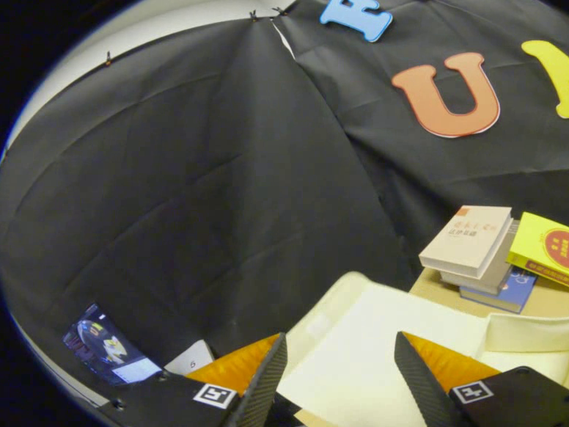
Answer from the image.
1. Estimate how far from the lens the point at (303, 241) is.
Somewhere near 795mm.
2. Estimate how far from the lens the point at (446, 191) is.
Somewhere near 654mm.
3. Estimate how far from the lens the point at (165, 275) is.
Somewhere near 665mm.
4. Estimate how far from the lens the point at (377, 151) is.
Somewhere near 792mm.
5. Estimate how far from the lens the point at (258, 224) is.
Somewhere near 761mm.
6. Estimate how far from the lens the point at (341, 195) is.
Somewhere near 834mm.
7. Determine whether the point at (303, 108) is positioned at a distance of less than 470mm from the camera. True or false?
false
